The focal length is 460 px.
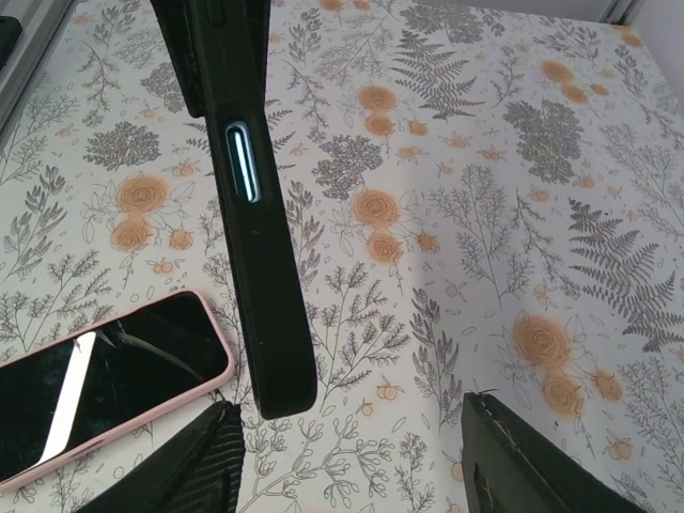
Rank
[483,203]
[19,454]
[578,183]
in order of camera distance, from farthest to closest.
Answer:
1. [578,183]
2. [483,203]
3. [19,454]

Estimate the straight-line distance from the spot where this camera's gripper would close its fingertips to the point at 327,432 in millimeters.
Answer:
218

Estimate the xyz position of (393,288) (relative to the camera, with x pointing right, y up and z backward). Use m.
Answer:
(0.041, -0.025, -0.361)

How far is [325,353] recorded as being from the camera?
32.6 cm

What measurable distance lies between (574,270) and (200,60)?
1.229 feet

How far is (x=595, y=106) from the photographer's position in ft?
1.706

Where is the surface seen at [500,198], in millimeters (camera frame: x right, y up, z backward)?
(148, 54, -426)

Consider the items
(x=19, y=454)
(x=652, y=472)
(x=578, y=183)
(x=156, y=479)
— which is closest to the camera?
(x=156, y=479)

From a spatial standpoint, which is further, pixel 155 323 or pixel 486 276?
pixel 486 276

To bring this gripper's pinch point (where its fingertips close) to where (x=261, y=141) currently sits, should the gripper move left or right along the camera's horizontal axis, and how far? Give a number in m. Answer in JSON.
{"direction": "left", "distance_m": 0.020}

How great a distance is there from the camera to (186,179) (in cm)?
39.4

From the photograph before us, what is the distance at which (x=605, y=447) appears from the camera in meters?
0.313

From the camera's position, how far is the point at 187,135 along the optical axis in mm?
421

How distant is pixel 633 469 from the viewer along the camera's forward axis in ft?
1.006

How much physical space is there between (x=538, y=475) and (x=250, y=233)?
6.5 centimetres

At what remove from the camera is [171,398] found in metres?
0.287

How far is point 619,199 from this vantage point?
0.444 meters

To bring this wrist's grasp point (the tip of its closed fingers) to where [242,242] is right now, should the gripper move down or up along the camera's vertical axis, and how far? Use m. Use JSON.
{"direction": "up", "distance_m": 0.038}

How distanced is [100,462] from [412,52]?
19.56 inches

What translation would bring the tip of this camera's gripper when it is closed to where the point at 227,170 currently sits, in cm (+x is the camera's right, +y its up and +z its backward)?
(-2.7, 5.3, -0.1)

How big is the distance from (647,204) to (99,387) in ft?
1.631

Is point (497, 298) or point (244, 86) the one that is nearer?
point (244, 86)

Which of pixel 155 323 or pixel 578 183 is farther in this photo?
pixel 578 183

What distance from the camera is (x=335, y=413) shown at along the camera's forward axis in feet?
0.998

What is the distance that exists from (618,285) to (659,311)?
3.8 cm

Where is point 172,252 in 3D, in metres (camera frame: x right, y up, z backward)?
(-0.131, 0.003, -0.355)

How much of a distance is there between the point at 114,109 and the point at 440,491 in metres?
0.419
